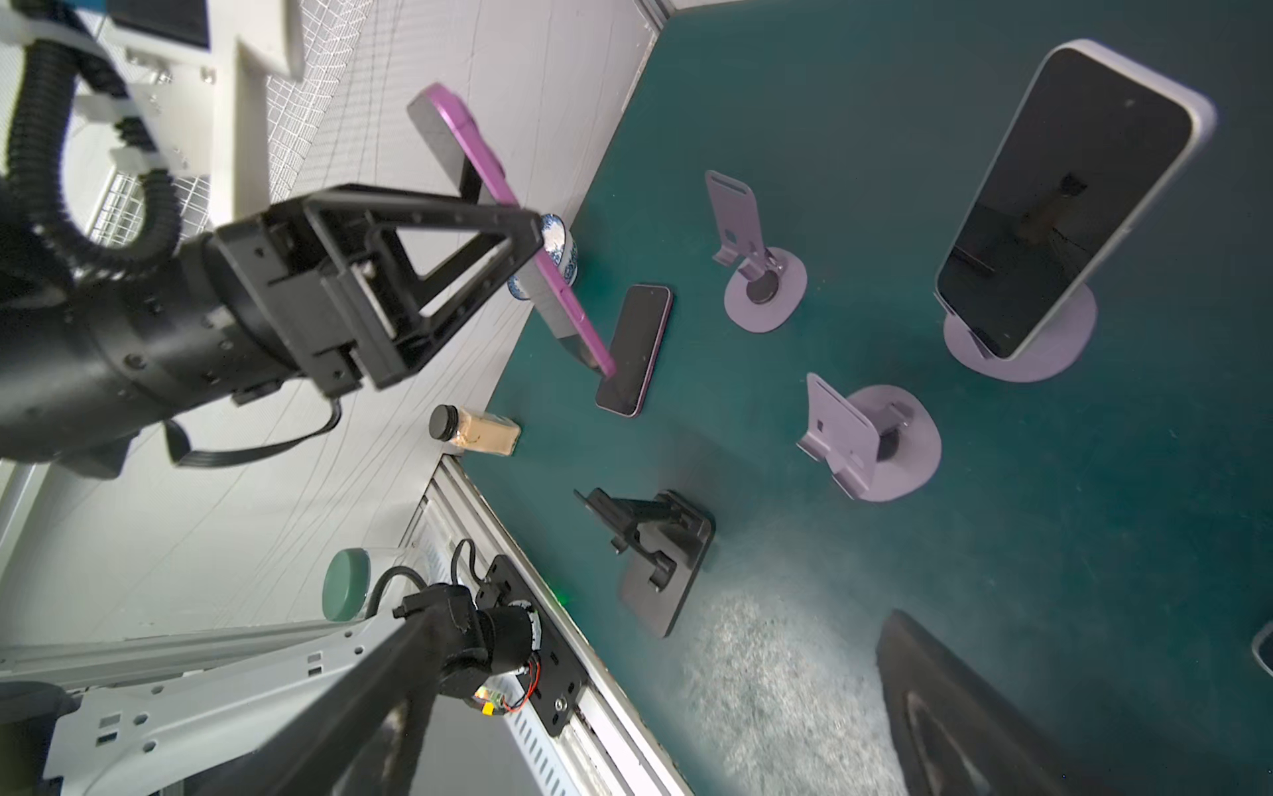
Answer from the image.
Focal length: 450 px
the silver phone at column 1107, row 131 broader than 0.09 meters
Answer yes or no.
no

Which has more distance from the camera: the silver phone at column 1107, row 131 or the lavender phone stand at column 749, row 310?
the lavender phone stand

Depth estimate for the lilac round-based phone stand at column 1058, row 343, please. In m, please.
0.308 meters

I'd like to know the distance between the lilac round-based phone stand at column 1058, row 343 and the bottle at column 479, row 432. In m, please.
0.580 meters

